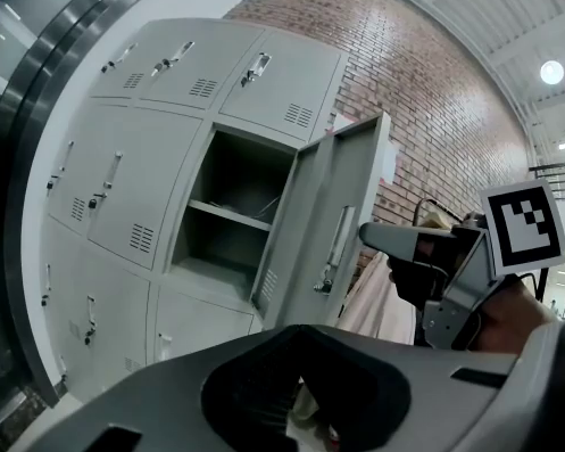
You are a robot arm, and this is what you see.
Where along the depth axis is the point at (x=172, y=158), counting from the camera? Use meters. Round it. Number only. Answer: 0.40
If you measured straight from the point at (x=172, y=158) to the point at (x=373, y=309) with a ruler, what would you get? Use meters. Round it. Number only. Answer: 0.85
Find the depth of the point at (x=373, y=309). Use meters. Round it. Number only. Answer: 0.58
Find the distance between the point at (x=298, y=120) and the camera. Use meters. Round it. Number only. Answer: 0.44
